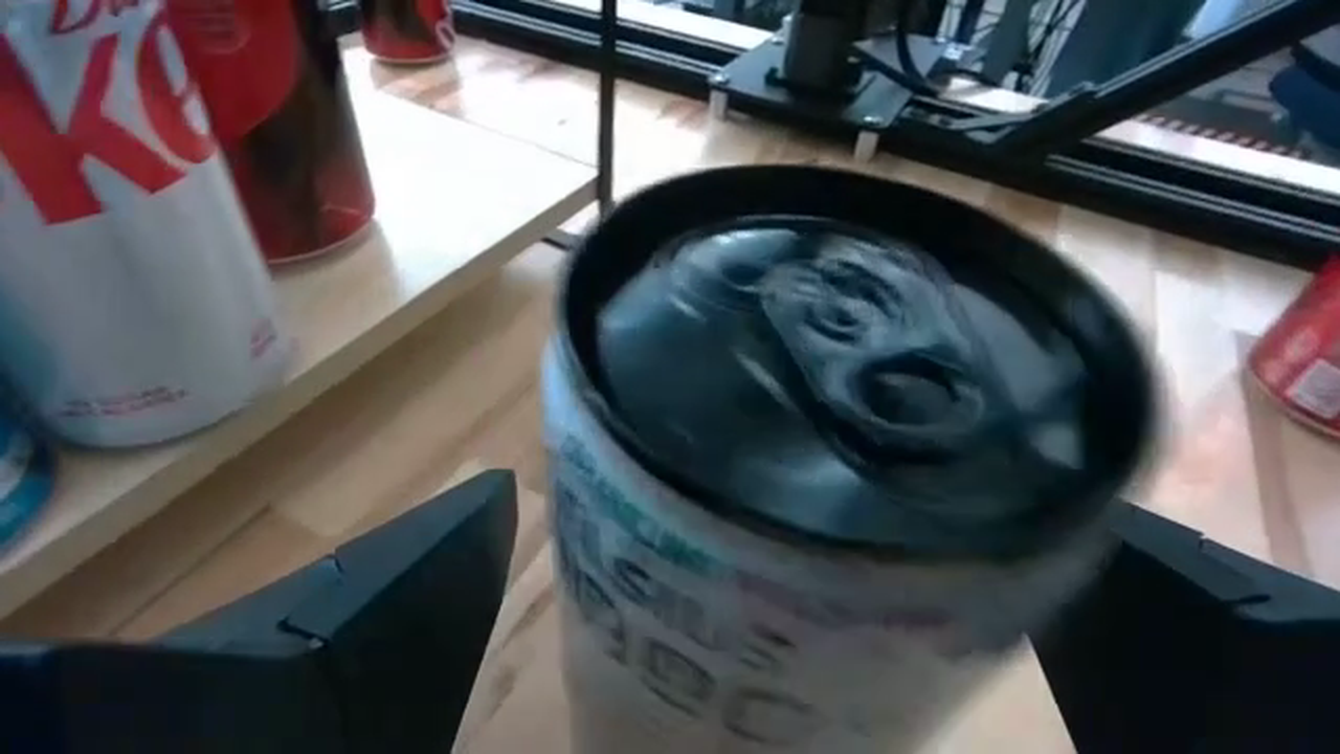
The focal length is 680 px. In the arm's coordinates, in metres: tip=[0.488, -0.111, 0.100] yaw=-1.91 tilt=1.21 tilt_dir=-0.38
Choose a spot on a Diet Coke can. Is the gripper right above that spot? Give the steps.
Diet Coke can: at (141, 342)
Going straight down, the gripper lands at: (737, 500)
Error right in the picture ≈ -0.134 m
Error up in the picture ≈ 0.055 m
Picture right, in the arm's axes = (cos(yaw), sin(yaw)) = (cos(-1.91), sin(-1.91)) = (-0.333, -0.943)
Picture up, in the arm's axes = (-sin(yaw), cos(yaw)) = (0.943, -0.333)
Move = error right * picture right + error up * picture up = -0.134 * (-0.333, -0.943) + 0.055 * (0.943, -0.333) = (0.096, 0.108) m
Goal = tip + move = (0.488, -0.111) + (0.096, 0.108) = (0.584, -0.003) m
Distance to move = sqrt(0.096^2 + 0.108^2) = 0.144 m
Lined up (within 0.02 m)? 0.144 >= 0.02, so no
